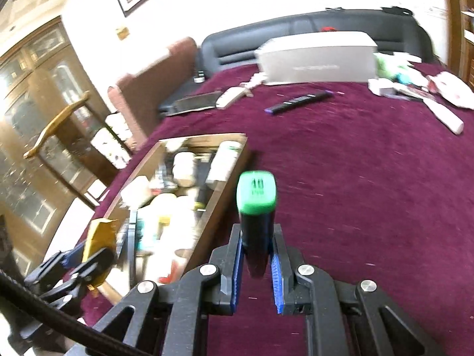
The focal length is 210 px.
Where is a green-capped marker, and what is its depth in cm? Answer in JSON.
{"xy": [257, 185], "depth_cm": 7.4}
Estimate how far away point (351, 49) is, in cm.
34.5
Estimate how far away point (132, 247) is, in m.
0.235
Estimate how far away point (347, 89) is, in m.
0.395
